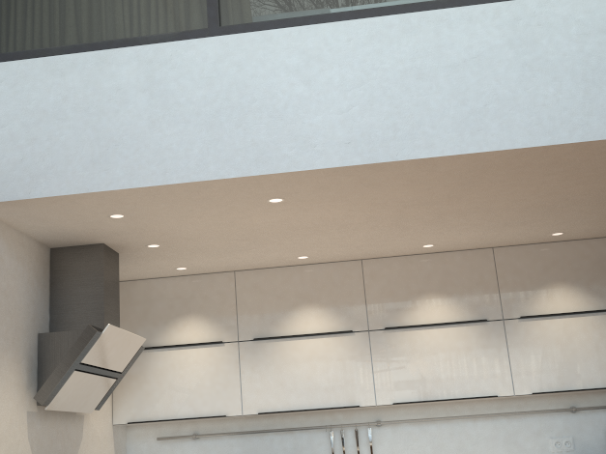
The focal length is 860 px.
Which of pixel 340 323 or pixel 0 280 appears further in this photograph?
pixel 340 323

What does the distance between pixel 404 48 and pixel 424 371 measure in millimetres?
2445

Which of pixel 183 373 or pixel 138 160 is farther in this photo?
pixel 183 373

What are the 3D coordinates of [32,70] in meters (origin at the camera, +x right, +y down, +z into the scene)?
(-1.29, -0.74, 4.00)

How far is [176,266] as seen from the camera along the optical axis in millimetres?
5532

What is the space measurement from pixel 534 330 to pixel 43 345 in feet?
9.91

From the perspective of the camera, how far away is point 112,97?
393cm

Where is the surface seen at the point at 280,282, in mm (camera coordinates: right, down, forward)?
(-151, 370, 5775)

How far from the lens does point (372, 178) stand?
3.95 m

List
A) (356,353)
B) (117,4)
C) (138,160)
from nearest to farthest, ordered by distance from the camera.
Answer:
(138,160), (117,4), (356,353)

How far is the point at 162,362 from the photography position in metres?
5.72

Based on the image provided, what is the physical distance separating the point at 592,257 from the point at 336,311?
1.68 m

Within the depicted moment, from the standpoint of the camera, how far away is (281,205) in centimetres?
429

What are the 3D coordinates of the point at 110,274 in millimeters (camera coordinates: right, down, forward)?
(-1094, 271, 4859)

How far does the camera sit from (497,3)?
3856mm

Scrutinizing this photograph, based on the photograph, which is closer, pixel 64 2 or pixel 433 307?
pixel 64 2

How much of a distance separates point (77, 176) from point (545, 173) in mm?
2184

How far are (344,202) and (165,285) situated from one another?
1.97m

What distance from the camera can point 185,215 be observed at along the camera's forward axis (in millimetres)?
4345

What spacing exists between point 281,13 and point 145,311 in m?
2.60

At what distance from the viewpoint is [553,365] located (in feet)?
18.0

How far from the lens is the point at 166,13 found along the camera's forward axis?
4.06 metres

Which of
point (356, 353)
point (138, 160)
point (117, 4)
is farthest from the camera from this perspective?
point (356, 353)
